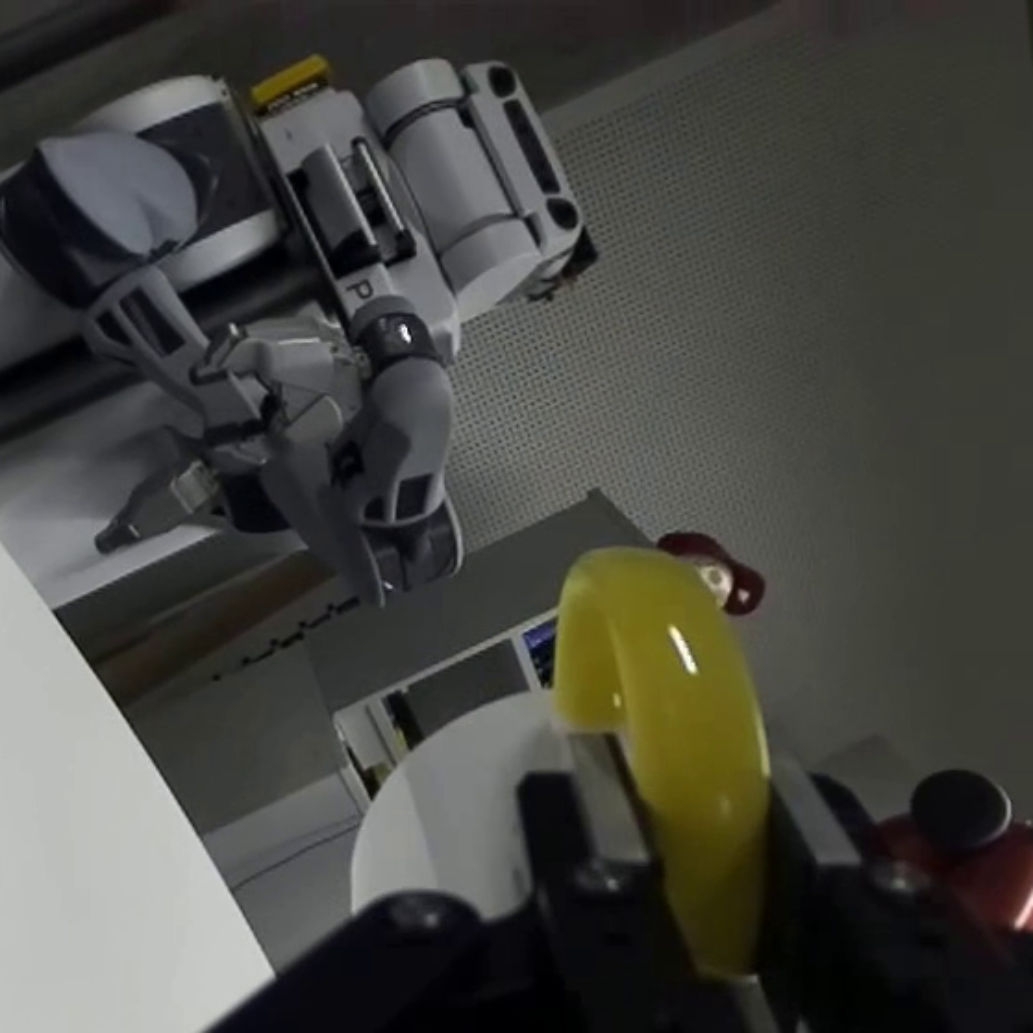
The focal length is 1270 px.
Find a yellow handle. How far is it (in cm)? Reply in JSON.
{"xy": [685, 741], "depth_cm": 15.3}
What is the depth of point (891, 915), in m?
0.12
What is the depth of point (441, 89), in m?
1.80
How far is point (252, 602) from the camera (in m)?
2.81
